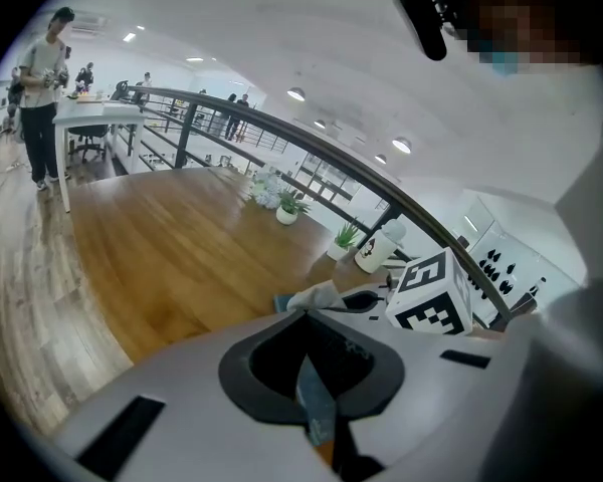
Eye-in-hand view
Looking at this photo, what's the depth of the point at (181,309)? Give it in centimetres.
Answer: 15.5
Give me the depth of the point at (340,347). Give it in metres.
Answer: 0.069
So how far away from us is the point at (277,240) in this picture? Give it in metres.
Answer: 0.374
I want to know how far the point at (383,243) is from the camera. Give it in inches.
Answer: 16.1
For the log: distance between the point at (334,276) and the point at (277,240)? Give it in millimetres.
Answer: 167
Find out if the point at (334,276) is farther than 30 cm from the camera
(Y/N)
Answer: Y
